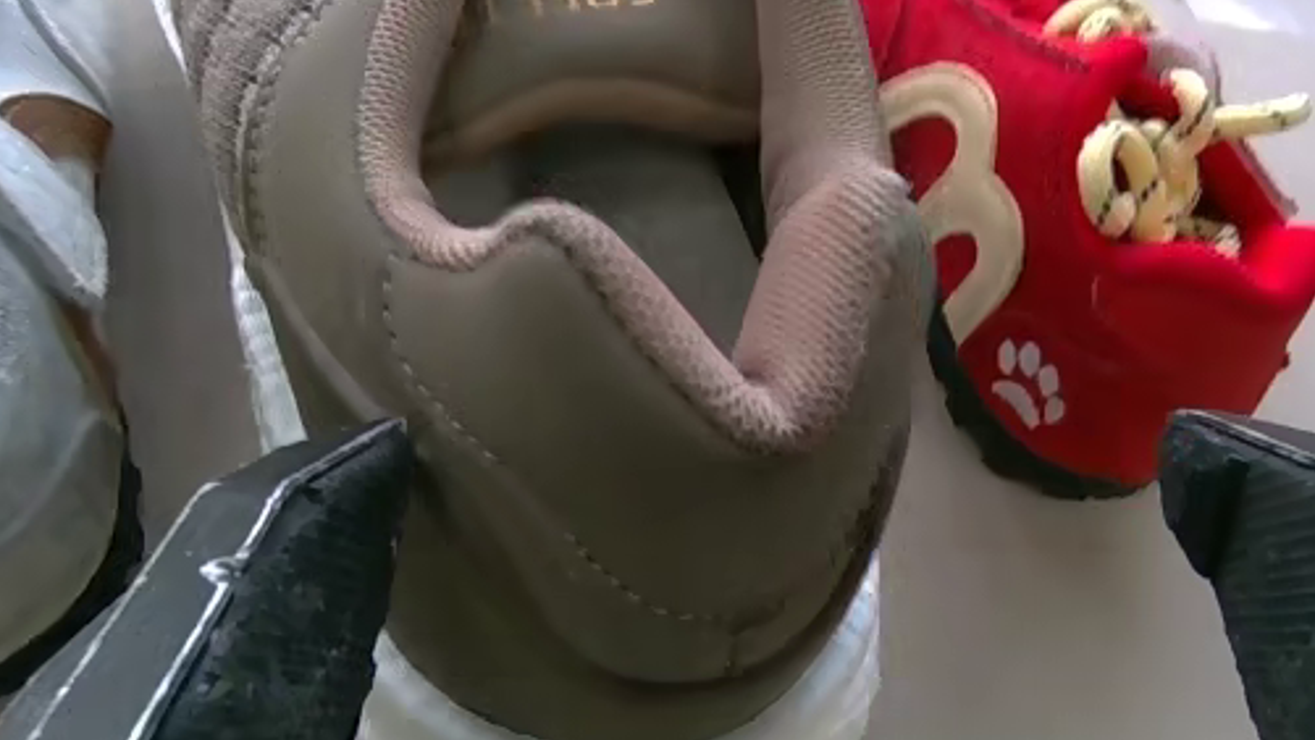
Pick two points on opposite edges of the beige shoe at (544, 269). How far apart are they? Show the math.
Physical size ≈ 6.2 cm
Edges: (275, 335), (900, 183)
Size in pixels = sqrt((900 - 275)^2 + (335 - 183)^2) = 643 px
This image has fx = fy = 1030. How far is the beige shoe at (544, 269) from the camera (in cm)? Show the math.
Distance = focal length * physical size / size in pixels = 1030 * 6.2 / 643 = 9.9 cm
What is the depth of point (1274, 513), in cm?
8.3
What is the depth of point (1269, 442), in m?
0.086
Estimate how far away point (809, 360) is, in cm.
8.4
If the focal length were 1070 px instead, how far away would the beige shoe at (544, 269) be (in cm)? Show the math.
Distance = focal length * physical size / size in pixels = 1070 * 6.2 / 643 = 10.3 cm
